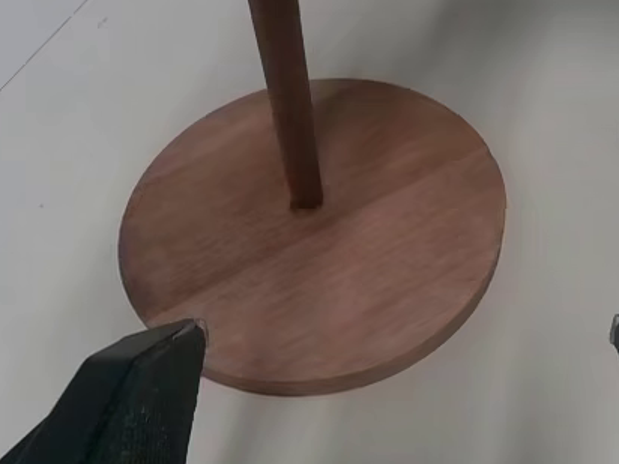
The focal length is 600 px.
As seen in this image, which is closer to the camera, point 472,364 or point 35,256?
point 472,364

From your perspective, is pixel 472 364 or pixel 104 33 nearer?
pixel 472 364

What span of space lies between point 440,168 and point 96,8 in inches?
9.39

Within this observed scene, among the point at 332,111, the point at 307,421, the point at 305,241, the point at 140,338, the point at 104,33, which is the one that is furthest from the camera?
the point at 104,33

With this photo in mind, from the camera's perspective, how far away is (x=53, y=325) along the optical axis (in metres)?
0.220

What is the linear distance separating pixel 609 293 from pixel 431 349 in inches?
2.43

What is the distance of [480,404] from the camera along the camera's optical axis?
0.564 ft

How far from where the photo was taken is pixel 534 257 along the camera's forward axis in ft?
0.655

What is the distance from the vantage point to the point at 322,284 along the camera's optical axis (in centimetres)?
19.9

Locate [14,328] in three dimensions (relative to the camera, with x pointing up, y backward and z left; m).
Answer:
(-0.035, -0.222, 0.107)

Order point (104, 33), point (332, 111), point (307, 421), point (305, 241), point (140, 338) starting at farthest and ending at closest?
point (104, 33), point (332, 111), point (305, 241), point (307, 421), point (140, 338)

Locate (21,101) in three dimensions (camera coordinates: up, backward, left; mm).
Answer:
(64, -311, 141)

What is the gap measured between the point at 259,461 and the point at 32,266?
0.126m

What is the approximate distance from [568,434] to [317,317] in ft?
0.276

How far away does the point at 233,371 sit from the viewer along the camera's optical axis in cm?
18.7

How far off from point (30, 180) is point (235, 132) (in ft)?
0.309

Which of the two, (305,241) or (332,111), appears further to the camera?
(332,111)

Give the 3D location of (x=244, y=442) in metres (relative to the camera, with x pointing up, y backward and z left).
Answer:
(-0.064, -0.179, 0.020)

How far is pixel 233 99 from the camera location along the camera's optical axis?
28.1 centimetres

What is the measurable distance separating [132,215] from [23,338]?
0.194ft

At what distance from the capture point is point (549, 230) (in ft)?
0.673

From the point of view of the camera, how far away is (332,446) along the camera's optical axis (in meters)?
0.173

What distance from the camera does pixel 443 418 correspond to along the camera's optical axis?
0.172m
